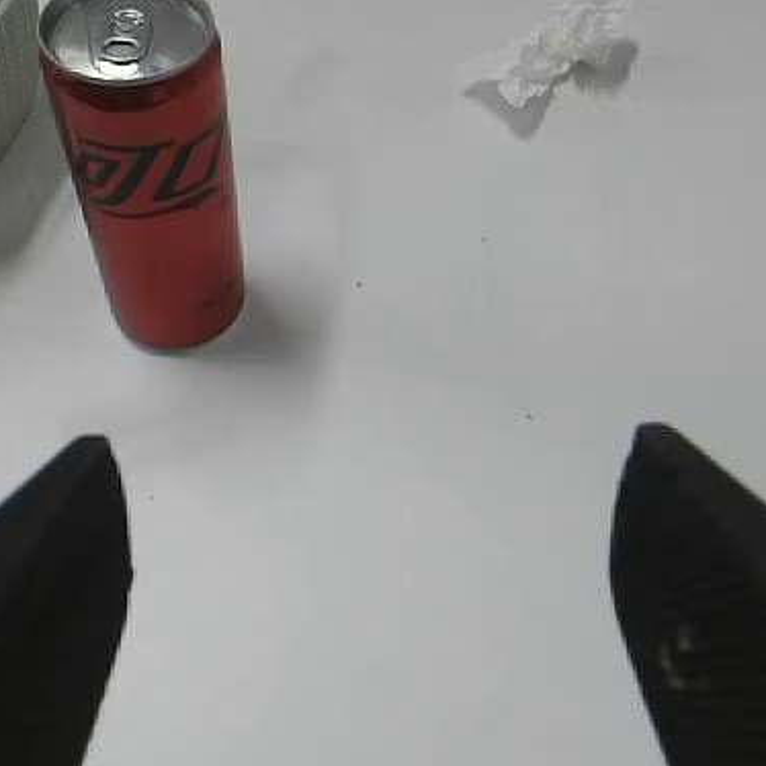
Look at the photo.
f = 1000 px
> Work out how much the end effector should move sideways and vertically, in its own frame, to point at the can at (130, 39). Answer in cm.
6.9 centimeters to the left / 2.1 centimeters up
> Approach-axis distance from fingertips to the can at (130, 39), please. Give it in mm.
~207 millimeters
